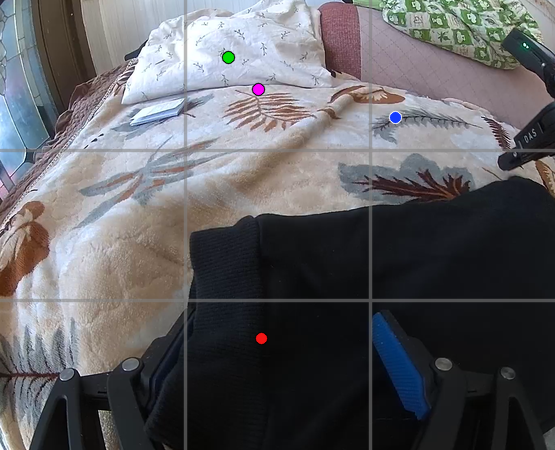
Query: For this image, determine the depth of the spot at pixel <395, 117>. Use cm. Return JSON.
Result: {"value_cm": 29.3}
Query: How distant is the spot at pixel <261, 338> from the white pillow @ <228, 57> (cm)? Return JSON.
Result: {"value_cm": 44.0}
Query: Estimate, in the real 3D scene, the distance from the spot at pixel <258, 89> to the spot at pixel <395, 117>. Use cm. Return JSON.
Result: {"value_cm": 22.0}
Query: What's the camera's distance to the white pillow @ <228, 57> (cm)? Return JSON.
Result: {"value_cm": 35.8}
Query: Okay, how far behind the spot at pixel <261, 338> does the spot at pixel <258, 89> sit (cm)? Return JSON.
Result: {"value_cm": 27.3}
